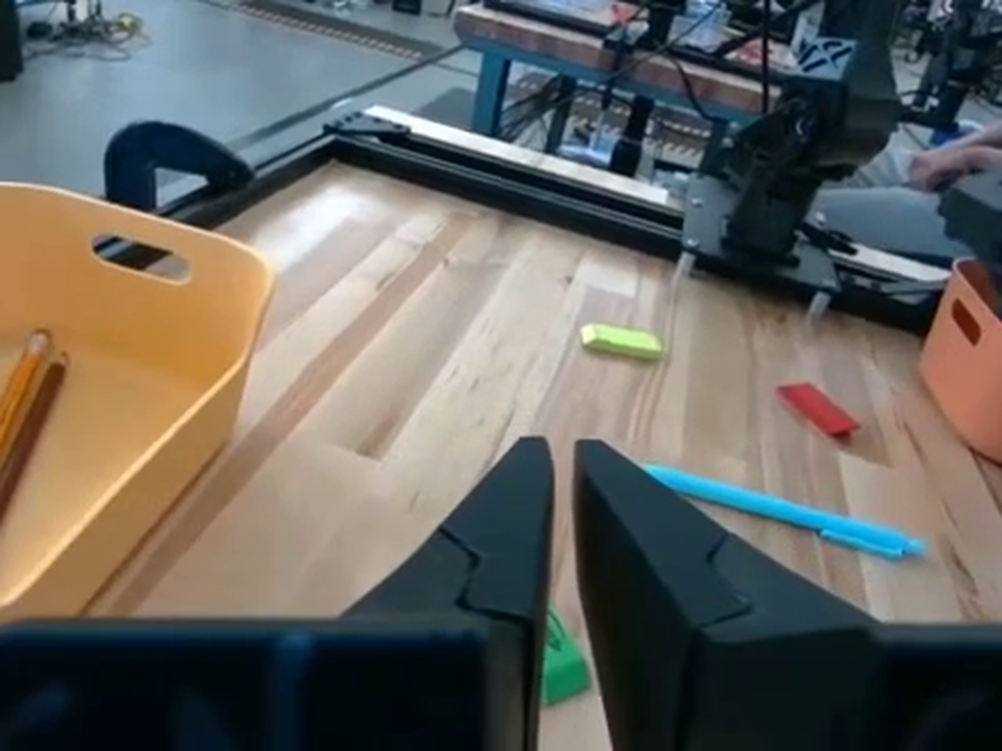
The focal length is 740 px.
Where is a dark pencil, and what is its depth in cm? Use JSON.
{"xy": [12, 469], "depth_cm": 27.4}
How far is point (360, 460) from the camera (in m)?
0.33
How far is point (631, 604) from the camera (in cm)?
7.3
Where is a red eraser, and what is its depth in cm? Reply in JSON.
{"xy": [807, 399], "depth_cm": 44.3}
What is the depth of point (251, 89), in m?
3.42
